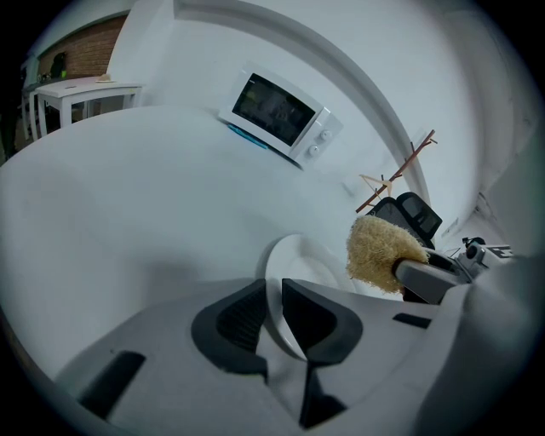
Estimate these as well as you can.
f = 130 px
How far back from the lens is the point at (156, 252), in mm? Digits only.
75
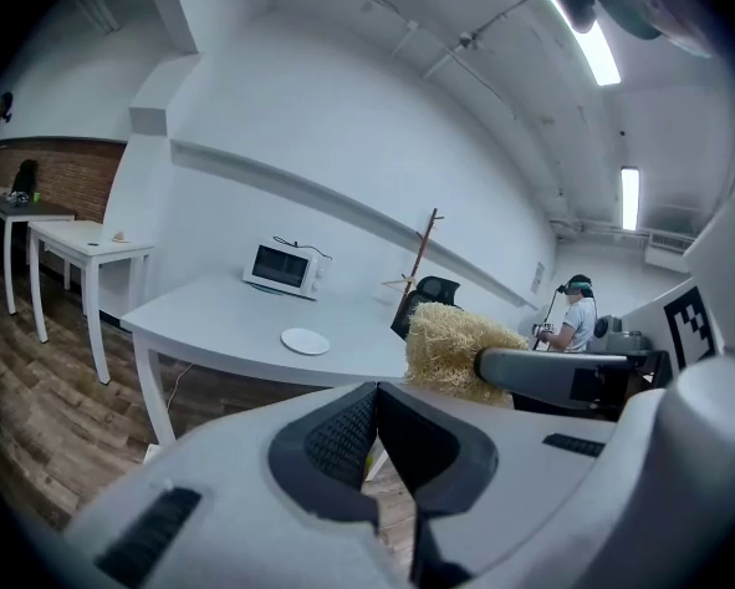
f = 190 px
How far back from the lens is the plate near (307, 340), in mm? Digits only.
576
